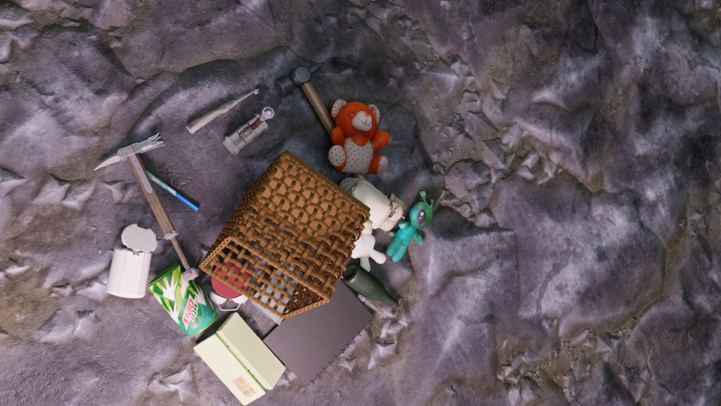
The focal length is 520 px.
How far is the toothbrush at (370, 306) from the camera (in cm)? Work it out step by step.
Opposite edges: (357, 295), (383, 316)
True size parallel to the image plane ≈ 7.9 cm
Size in pixels = √((383 - 357)² + (316 - 295)²) = 33 px
Depth = focal length × true size / size in pixels = 520 × 7.9 / 33 = 124.5 cm
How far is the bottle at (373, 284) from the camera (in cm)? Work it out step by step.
Opposite edges: (345, 270), (398, 306)
True size parallel to the image plane ≈ 15.9 cm
Size in pixels = √((398 - 345)² + (306 - 270)²) = 64 px
Depth = focal length × true size / size in pixels = 520 × 15.9 / 64 = 129.2 cm
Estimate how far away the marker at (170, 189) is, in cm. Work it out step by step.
Opposite edges: (147, 173), (198, 210)
True size parallel to the image plane ≈ 13.8 cm
Size in pixels = √((198 - 147)² + (210 - 173)²) = 63 px
Depth = focal length × true size / size in pixels = 520 × 13.8 / 63 = 113.9 cm
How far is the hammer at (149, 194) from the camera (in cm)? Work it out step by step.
Opposite edges: (97, 165), (189, 267)
True size parallel to the image plane ≈ 28.7 cm
Size in pixels = √((189 - 97)² + (267 - 165)²) = 137 px
Depth = focal length × true size / size in pixels = 520 × 28.7 / 137 = 108.9 cm
